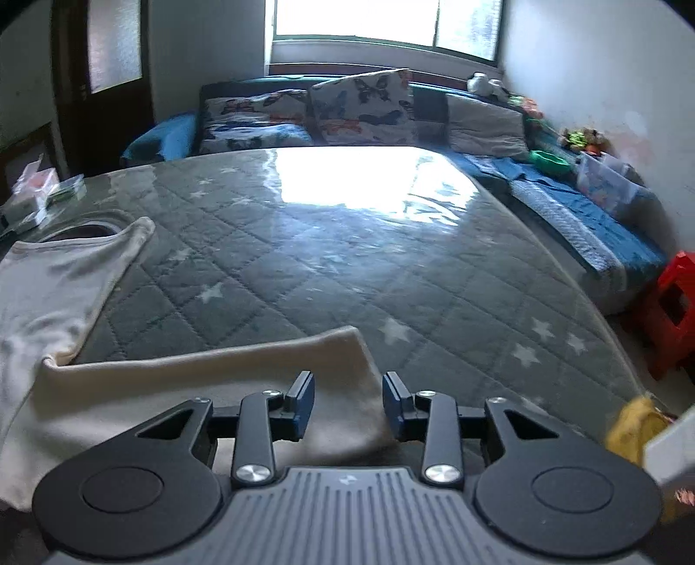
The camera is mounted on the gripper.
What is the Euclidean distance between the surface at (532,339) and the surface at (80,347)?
Approximately 362 mm.
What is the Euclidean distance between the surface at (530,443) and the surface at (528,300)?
Approximately 239 mm.
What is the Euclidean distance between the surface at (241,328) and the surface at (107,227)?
Approximately 287 mm.
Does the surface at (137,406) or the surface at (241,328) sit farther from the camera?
My answer is the surface at (241,328).
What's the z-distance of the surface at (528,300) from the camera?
263 mm, roughly.
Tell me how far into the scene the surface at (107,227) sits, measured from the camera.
328 mm, roughly.
